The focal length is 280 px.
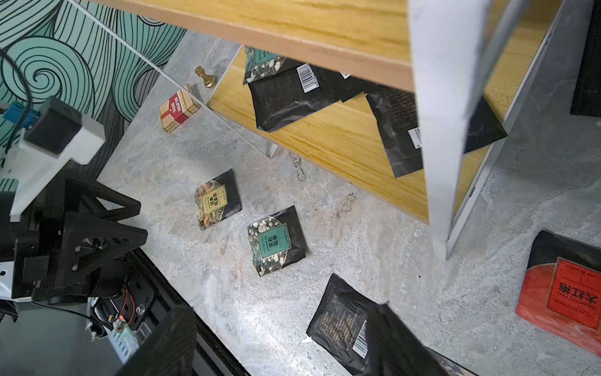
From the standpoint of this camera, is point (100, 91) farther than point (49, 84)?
Yes

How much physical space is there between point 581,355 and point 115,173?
30.42 inches

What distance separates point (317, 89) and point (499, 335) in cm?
29.7

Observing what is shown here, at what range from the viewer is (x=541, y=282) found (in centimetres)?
31.3

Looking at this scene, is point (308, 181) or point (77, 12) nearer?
point (308, 181)

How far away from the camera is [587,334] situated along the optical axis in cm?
29.4

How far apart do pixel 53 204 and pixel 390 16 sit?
0.997 ft

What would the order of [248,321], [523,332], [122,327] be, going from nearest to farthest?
[523,332], [248,321], [122,327]

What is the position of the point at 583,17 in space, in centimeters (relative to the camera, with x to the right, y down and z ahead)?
(34.5, -19.7, 36.0)

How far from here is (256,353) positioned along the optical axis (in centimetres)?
39.7

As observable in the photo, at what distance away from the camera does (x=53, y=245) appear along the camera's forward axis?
23.5cm

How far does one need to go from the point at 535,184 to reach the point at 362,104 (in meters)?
0.23

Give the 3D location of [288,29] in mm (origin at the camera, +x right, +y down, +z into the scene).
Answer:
(-4, -47, 85)

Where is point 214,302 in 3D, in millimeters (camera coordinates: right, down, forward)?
(-136, 163, 437)

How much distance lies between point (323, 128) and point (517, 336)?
0.27 meters

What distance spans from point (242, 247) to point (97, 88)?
0.51 m

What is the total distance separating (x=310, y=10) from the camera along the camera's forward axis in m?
0.08

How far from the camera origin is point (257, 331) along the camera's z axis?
403 mm

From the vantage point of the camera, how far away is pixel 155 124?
0.60 meters

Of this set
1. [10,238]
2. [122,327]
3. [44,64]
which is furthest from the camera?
[44,64]

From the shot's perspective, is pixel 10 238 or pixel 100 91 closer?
pixel 10 238

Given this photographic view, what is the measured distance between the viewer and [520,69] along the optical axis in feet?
0.72

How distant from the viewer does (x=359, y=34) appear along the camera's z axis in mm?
75
